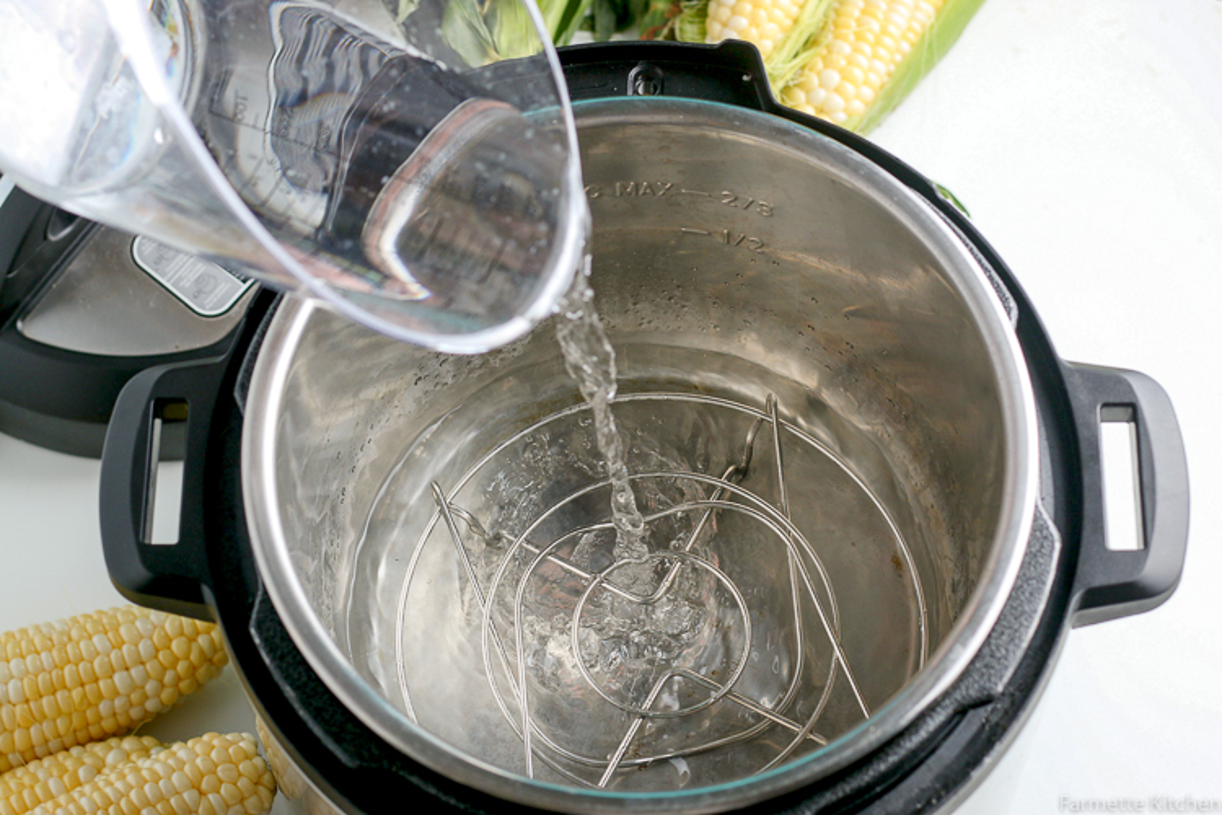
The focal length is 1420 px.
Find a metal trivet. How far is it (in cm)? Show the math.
Pixel: (670, 569)
Edge pixels: (396, 638), (914, 574)
Apparent size = √((914 − 396)² + (638 − 574)²) = 522 px
True size ≈ 18.5 cm
Depth = focal length × true size / apparent size = 1420 × 18.5 / 522 = 50.3 cm
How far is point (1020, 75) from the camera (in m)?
0.65
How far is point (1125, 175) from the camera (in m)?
0.62
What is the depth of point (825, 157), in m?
0.43
